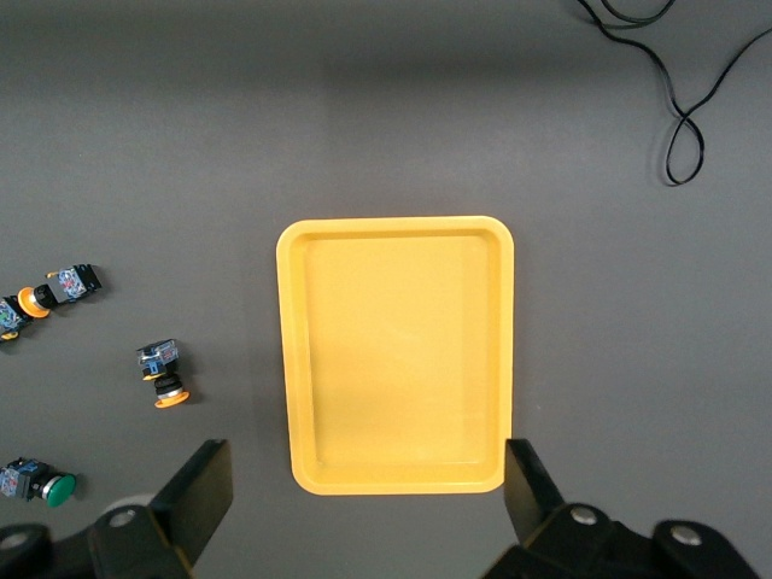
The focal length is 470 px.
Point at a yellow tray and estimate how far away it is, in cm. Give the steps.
Pixel: (398, 314)
Opposite edges: (394, 218), (399, 492)
Size in the image = √((399 - 394)² + (492 - 218)²) = 274 px
True size ≈ 33.5 cm
Depth = focal length × true size / size in the image = 470 × 33.5 / 274 = 57.5 cm
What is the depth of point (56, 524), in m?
0.624
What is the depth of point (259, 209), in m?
0.551
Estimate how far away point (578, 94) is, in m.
0.522
